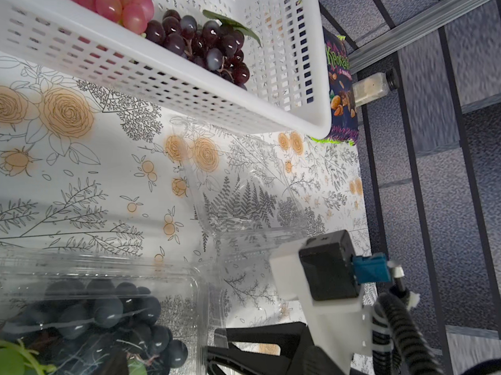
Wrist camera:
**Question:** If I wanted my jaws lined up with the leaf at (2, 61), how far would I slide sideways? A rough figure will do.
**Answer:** Something like 15 centimetres to the left.

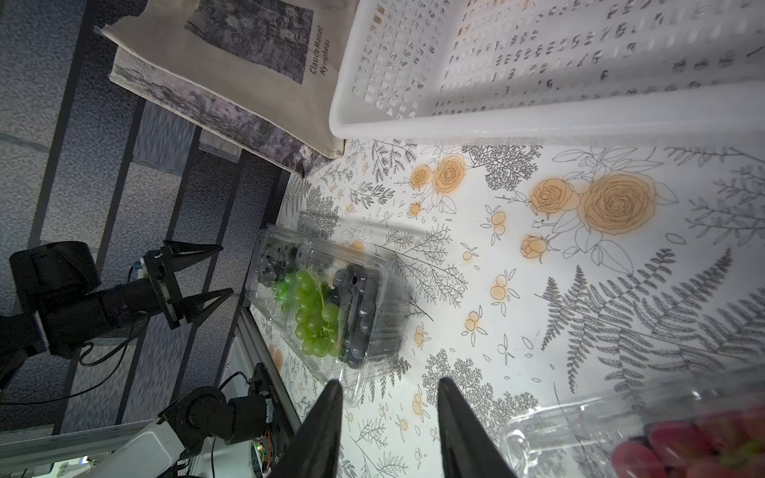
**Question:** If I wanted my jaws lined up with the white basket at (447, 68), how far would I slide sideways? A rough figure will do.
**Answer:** Something like 7 centimetres to the right.

